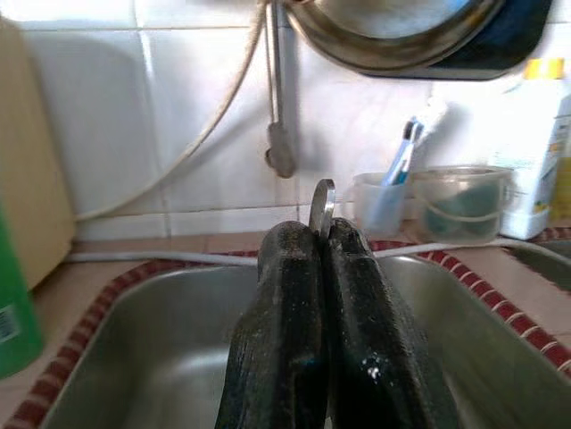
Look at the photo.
**How far off is point column 371, row 154 from point column 227, row 97, in cm?**
roughly 22.3cm

**please estimate depth for point column 407, row 71
Answer in cm.**
46.8cm from the camera.

**i need the depth for point column 371, row 154
Answer in cm.**
About 51.8cm.

